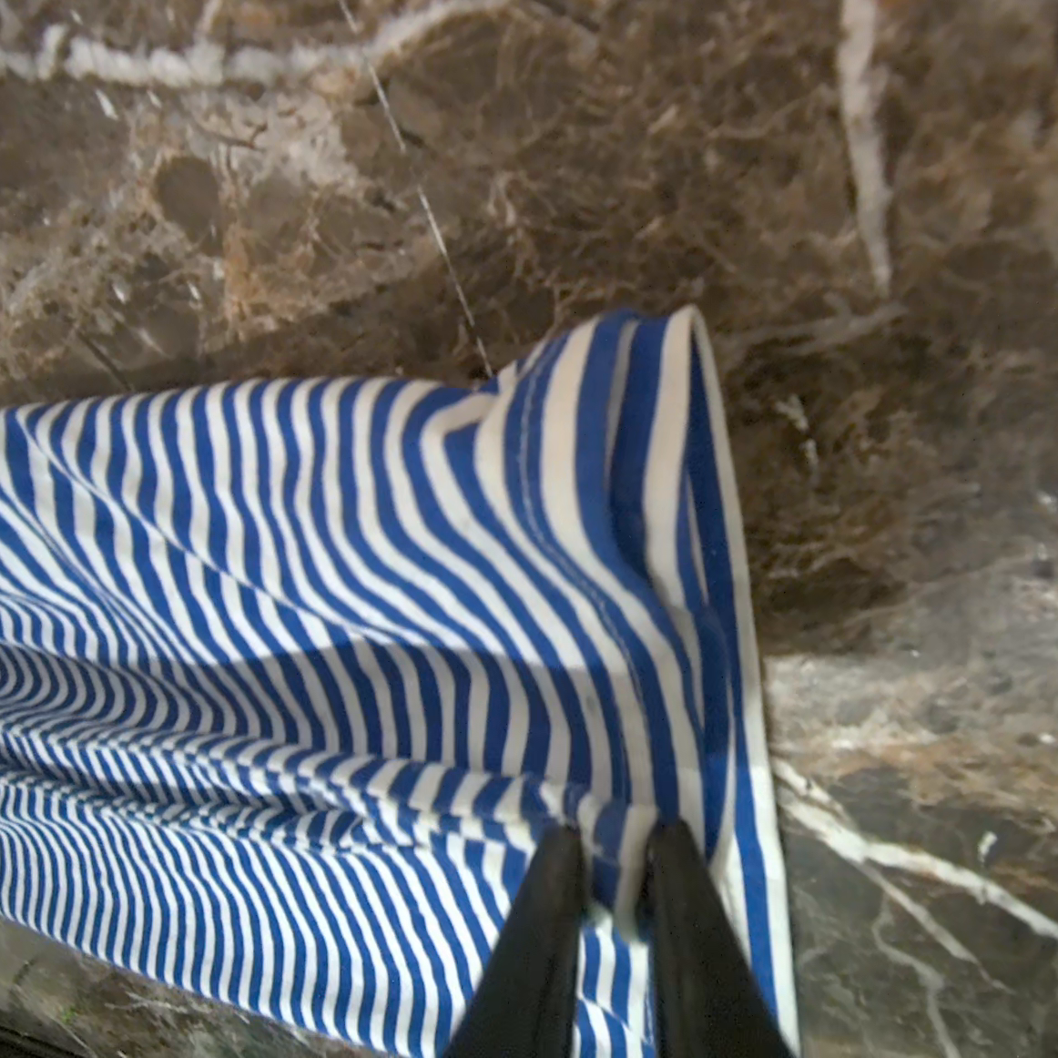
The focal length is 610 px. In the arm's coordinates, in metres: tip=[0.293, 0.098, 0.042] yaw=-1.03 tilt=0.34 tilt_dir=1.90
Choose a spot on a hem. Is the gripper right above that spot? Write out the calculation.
Hem: pixel (709, 626)
Where the gripper would land: (618, 857)
Offset right in the image ≈ 0.008 m
Offset up in the image ≈ 0.025 m
Image right, in the arm's axes = (cos(yaw), sin(yaw)) = (cos(-1.03), sin(-1.03)) = (0.515, -0.857)
Image up, in the arm's axes = (-sin(yaw), cos(yaw)) = (0.857, 0.515)
Move = offset right × image right + offset up × image up = 0.008 × (0.515, -0.857) + 0.025 × (0.857, 0.515) = (0.026, 0.006) m
New position = tip + move = (0.293, 0.098) + (0.026, 0.006) = (0.319, 0.104) m
Length of the move = √(0.026² + 0.006²) = 0.027 m
Lined up (within 0.02 m)? 0.027 ≥ 0.02, so no
